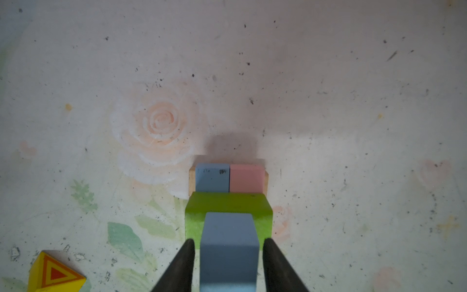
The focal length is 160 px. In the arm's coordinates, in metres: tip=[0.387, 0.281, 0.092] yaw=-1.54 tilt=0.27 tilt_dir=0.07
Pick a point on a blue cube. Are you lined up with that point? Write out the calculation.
Blue cube: pixel (229, 255)
Where the gripper would land: (226, 248)
Gap right in the image ≈ 0.001 m
Gap up in the image ≈ 0.006 m (measured in the arm's xy plane; from this camera angle, the point appears below the landing spot)
Image right, in the arm's axes = (cos(yaw), sin(yaw)) = (cos(-1.54), sin(-1.54)) = (0.031, -1.000)
Image up, in the arm's axes = (-sin(yaw), cos(yaw)) = (1.000, 0.031)
Move = gap right × image right + gap up × image up = 0.001 × (0.031, -1.000) + 0.006 × (1.000, 0.031) = (0.006, -0.001) m
New position = tip + move = (0.387, 0.281) + (0.006, -0.001) = (0.393, 0.280) m
Distance to move = √(0.006² + (-0.001)²) = 0.006 m
Lined up (within 0.02 m)? 0.006 < 0.02, so yes
